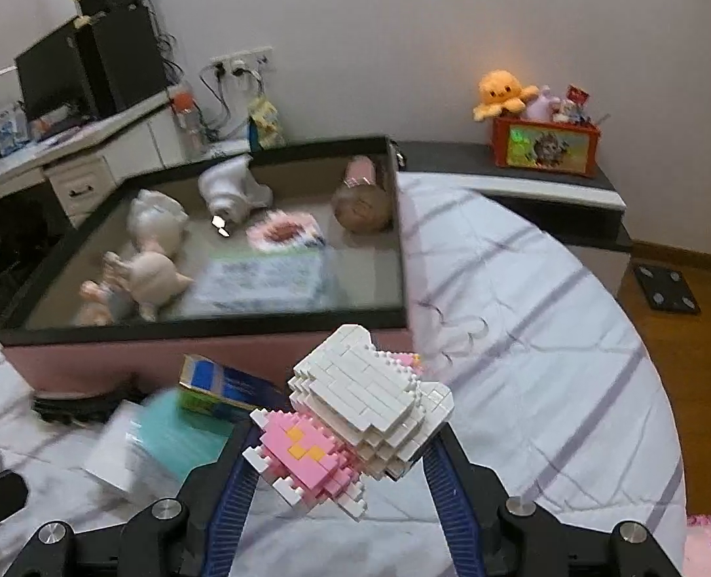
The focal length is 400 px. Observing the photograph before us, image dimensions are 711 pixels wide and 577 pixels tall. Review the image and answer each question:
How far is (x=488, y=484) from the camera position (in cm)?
7.9

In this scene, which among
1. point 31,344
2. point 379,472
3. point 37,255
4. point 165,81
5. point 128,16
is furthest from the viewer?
point 37,255

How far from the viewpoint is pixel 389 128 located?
52.95 inches

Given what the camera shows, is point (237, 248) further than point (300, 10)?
No

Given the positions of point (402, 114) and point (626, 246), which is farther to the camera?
point (402, 114)

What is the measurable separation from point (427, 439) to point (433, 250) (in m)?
0.21

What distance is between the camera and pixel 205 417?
0.16 metres

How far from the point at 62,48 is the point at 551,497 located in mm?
1896

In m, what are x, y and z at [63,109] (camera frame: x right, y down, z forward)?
(-1.301, -0.863, 1.349)

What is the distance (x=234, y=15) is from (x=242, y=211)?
49.15 inches

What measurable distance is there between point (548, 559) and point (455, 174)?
1.15m

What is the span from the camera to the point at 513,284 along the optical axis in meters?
0.26

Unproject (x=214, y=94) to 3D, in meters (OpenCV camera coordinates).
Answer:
(-0.520, -0.749, 1.341)

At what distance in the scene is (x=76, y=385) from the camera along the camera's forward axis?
8.54 inches

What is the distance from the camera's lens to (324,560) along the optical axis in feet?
0.46

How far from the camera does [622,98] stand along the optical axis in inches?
41.63

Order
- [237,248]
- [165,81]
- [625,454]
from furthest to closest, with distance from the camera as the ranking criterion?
1. [165,81]
2. [237,248]
3. [625,454]

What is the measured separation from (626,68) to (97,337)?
1.54 m

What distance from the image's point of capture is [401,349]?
180 millimetres

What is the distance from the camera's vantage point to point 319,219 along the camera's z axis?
13.50 inches

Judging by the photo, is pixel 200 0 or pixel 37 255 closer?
pixel 200 0

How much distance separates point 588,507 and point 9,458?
34.4 centimetres

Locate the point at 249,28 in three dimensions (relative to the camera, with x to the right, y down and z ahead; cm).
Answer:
(-35.4, -92.7, 117.3)
